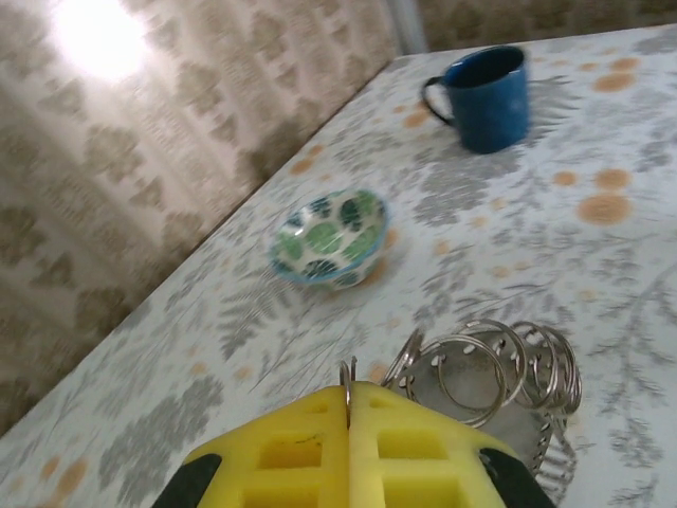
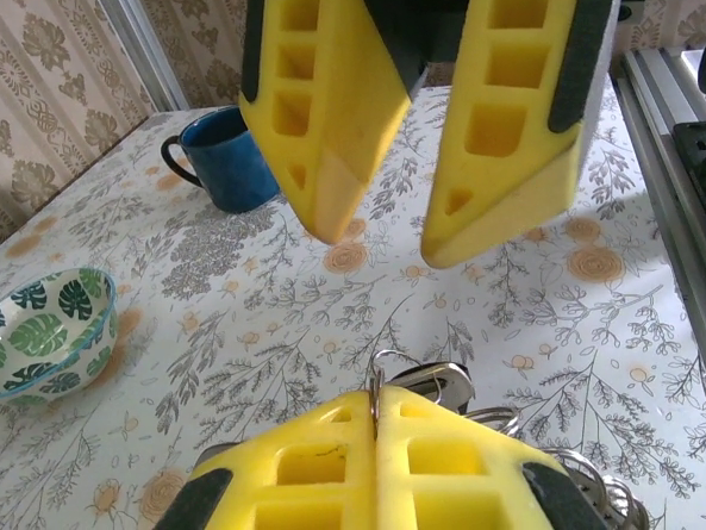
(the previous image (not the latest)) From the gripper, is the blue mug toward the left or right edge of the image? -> right
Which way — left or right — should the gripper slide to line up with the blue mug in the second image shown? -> left
